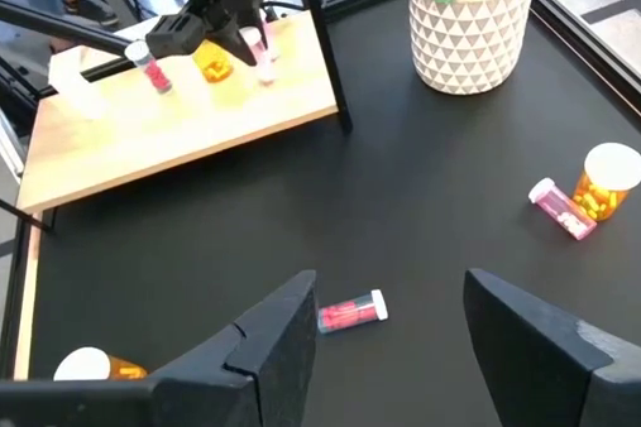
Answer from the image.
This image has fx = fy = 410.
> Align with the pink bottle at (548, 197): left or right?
right
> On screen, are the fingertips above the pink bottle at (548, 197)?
no
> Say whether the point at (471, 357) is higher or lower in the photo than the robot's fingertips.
lower
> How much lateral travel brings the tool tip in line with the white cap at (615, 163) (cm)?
right by 20.6 cm
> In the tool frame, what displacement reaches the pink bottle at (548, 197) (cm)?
right by 17.0 cm; down by 6.0 cm; forward by 28.7 cm
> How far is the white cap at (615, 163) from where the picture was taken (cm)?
about 34.9 cm
